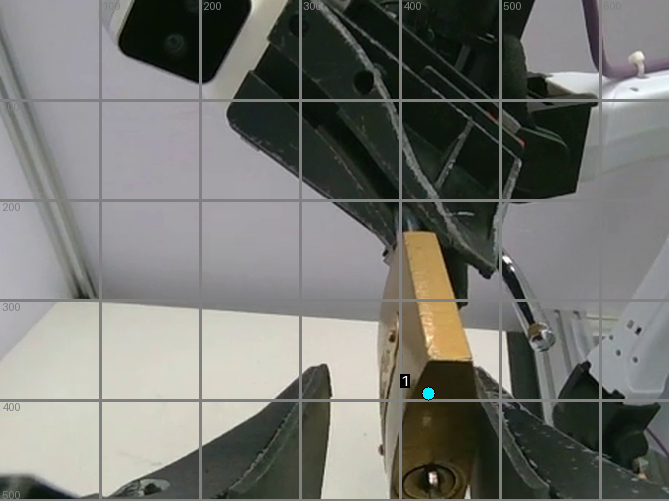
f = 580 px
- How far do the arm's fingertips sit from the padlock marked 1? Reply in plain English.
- The gap is 1.5in.
